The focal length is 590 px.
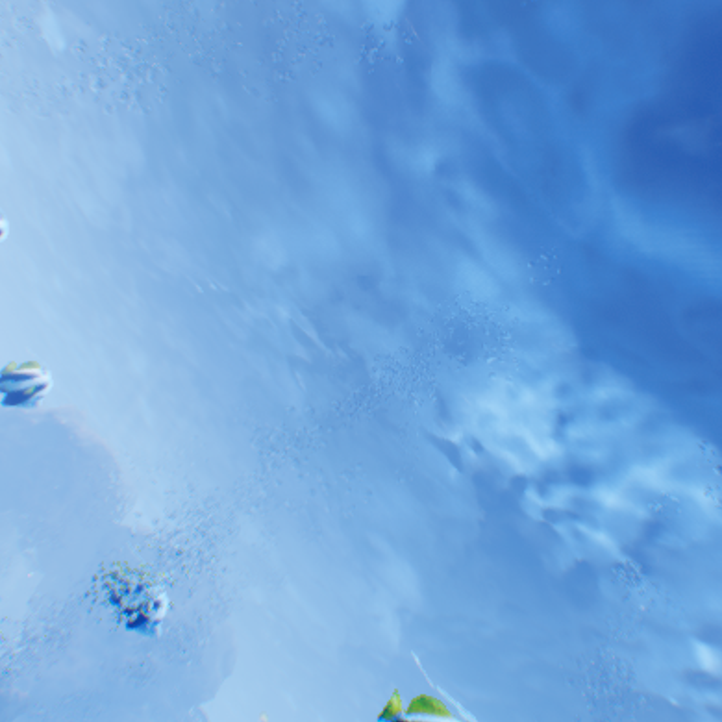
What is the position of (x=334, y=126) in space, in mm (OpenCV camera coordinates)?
(-603, -5480, 13266)

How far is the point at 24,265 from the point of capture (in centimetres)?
4078

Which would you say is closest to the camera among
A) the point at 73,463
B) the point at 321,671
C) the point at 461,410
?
the point at 461,410

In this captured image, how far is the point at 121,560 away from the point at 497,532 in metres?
17.6

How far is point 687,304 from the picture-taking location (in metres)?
9.25

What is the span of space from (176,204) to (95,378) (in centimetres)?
2324

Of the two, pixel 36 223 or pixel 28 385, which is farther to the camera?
pixel 36 223

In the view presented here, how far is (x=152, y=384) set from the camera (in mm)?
32287

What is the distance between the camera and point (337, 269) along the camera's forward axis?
1583cm

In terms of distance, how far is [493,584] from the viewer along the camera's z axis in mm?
17601

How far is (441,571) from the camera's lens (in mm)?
19416

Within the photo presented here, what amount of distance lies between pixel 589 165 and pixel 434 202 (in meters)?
3.69

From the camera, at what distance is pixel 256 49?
13.9 meters

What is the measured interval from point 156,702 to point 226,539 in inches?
385

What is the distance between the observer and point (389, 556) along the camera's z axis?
2157cm

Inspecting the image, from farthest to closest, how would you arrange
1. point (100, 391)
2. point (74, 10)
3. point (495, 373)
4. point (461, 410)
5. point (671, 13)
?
point (100, 391), point (74, 10), point (461, 410), point (495, 373), point (671, 13)

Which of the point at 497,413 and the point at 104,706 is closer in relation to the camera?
the point at 497,413

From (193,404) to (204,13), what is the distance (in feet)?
60.4

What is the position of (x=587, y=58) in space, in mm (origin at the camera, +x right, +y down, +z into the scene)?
(3542, -4721, 8386)

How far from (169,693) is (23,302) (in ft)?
104

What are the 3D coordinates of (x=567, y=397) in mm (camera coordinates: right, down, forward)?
(4313, 700, 12142)

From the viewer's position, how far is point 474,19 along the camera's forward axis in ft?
30.9

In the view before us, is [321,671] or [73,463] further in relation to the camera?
[321,671]
